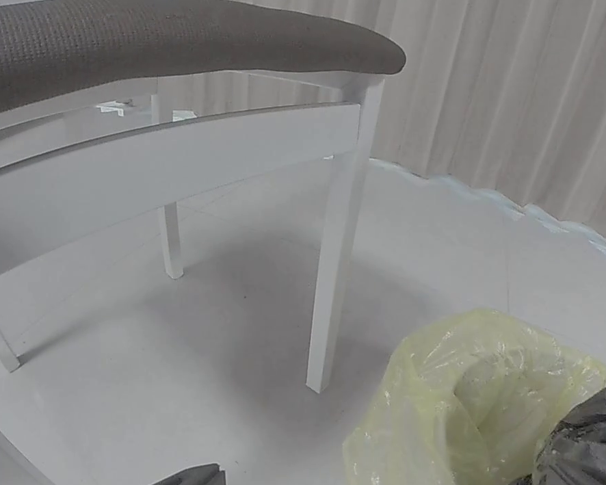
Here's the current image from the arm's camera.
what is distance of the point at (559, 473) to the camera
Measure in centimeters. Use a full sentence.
The point at (559, 473) sits 6 cm from the camera.
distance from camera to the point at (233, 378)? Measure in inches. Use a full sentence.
The camera is separated from the point at (233, 378) by 20 in.
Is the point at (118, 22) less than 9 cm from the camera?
No
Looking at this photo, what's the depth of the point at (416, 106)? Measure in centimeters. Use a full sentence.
The depth of the point at (416, 106) is 122 cm.
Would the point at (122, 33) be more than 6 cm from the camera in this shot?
Yes
